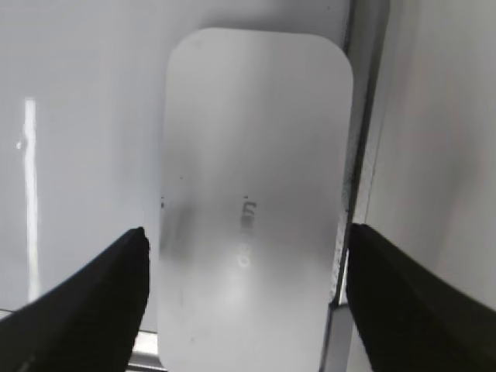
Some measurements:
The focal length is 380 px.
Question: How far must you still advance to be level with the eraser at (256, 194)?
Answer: Approximately 2.0 centimetres.

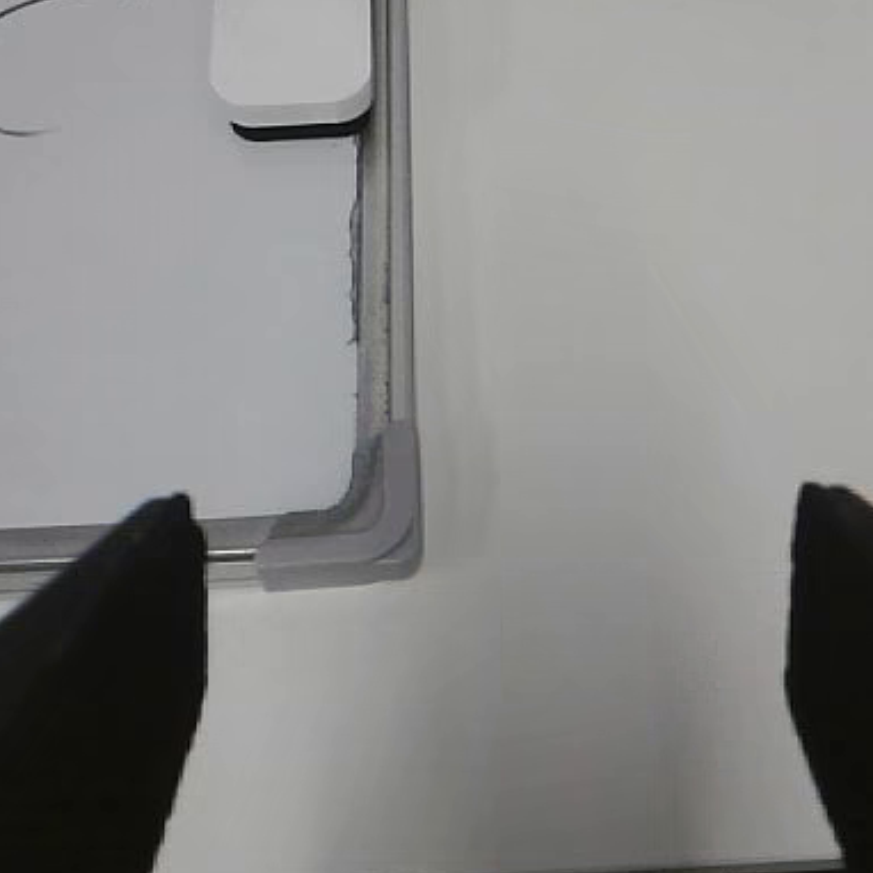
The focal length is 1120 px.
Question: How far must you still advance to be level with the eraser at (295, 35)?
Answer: Approximately 34.3 centimetres.

